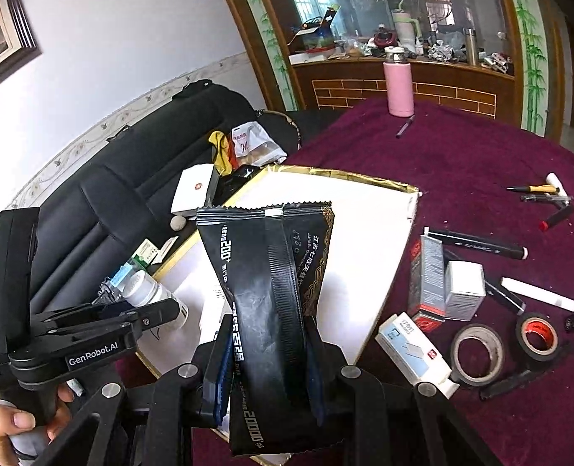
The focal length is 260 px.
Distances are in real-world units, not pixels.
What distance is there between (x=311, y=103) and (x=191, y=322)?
146.3cm

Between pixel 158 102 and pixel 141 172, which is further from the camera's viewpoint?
pixel 158 102

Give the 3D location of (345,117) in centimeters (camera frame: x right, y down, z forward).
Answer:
(15.3, -29.4, 59.5)

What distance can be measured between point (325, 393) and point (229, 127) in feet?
4.53

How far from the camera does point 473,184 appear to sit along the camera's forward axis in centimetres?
32.6

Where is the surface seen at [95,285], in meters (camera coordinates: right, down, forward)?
(-0.748, 0.194, 0.789)

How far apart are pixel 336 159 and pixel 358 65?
0.95 m

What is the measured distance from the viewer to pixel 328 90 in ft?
4.09

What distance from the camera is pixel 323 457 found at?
0.14m

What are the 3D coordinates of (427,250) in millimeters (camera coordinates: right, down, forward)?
(140, 14, 226)

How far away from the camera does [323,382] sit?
0.233 ft

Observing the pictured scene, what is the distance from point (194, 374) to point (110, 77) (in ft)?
4.79

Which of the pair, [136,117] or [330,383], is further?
[136,117]

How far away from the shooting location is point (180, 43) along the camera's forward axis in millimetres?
1113

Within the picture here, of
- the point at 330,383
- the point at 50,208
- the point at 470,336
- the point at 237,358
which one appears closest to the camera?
the point at 330,383

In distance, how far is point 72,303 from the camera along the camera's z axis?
2.341ft

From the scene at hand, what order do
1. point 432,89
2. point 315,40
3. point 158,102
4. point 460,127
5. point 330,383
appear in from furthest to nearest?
point 158,102 → point 315,40 → point 432,89 → point 460,127 → point 330,383

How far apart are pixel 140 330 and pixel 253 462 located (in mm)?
142

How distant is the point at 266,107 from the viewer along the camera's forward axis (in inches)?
64.93

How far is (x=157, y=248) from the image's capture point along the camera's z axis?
0.94m

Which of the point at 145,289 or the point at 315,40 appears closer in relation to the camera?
the point at 145,289

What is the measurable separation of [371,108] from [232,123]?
885 millimetres

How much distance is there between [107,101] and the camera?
3.051 feet
